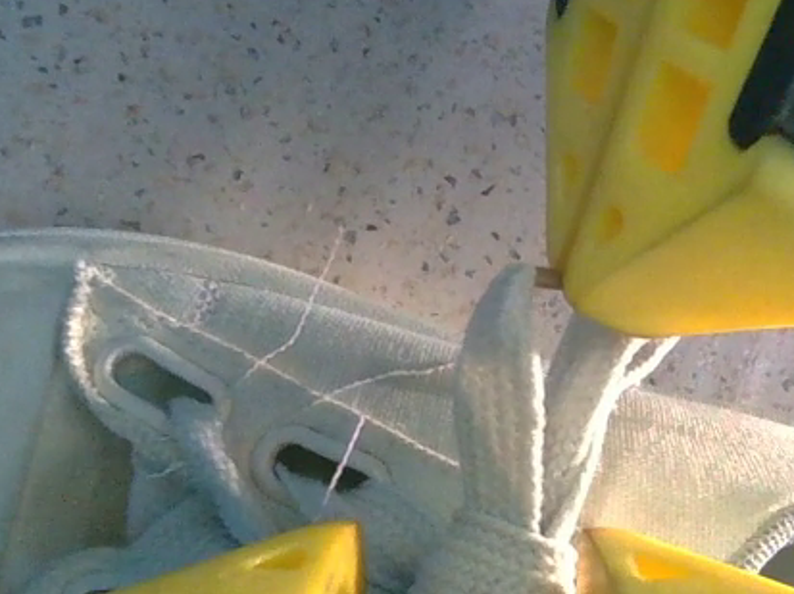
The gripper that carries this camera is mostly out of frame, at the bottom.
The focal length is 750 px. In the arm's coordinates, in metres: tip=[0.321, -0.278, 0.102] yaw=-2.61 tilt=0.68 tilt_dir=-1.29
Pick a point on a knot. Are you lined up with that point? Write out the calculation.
Knot: pixel (493, 573)
Spot straight below the gripper: (470, 566)
Gap right in the image: about 0.003 m
Gap up in the image: about -0.002 m
Image right, in the arm's axes = (cos(yaw), sin(yaw)) = (cos(-2.61), sin(-2.61)) = (-0.862, -0.507)
Image up, in the arm's axes = (-sin(yaw), cos(yaw)) = (0.507, -0.862)
Move = gap right * image right + gap up * image up = 0.003 * (-0.862, -0.507) + (-0.002) * (0.507, -0.862) = (-0.004, 0.000) m
Goal = tip + move = (0.321, -0.278) + (-0.004, 0.000) = (0.317, -0.278) m
Distance to move = sqrt((-0.004)^2 + 0.000^2) = 0.004 m
Lined up (within 0.02 m)? 0.004 < 0.02, so yes
